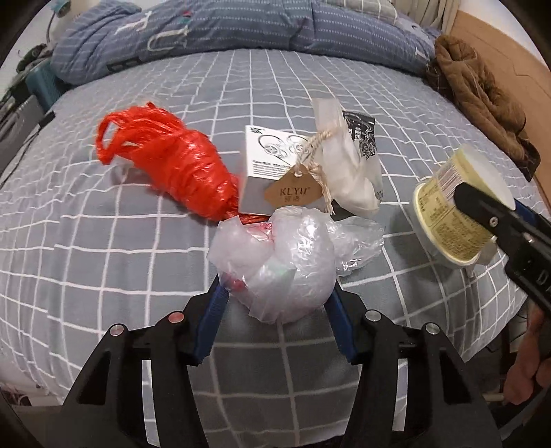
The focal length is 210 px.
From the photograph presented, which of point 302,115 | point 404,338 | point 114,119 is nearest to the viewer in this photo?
point 404,338

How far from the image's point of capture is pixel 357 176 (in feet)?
0.48

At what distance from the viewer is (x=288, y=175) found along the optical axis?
136mm

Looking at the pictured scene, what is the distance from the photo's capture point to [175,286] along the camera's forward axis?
143mm

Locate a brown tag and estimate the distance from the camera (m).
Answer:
(293, 194), 0.147 m

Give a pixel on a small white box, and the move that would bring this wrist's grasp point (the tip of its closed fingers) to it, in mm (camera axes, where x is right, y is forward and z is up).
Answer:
(272, 168), offset (0, 12, 74)

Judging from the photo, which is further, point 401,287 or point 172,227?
point 172,227

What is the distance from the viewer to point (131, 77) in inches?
16.09

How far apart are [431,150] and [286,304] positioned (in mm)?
358

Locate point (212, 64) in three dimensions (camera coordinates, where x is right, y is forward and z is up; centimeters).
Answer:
(-15.9, 41.6, 42.0)

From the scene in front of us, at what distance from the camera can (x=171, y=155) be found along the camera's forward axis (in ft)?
0.50

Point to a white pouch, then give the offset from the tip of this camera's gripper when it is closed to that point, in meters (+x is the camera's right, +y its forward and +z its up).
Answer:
(348,172), offset (0.054, 0.011, 0.073)

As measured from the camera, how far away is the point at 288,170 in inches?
5.28

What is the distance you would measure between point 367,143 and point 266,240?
0.447 feet

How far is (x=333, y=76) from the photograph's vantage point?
410mm

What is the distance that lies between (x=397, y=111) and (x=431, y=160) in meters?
0.15

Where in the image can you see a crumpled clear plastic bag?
(279, 262)

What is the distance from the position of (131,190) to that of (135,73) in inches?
22.87

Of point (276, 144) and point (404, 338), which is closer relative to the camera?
point (404, 338)

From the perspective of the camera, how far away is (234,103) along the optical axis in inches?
10.96

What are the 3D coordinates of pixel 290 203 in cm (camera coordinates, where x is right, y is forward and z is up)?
(1.2, 15.2, 1.6)
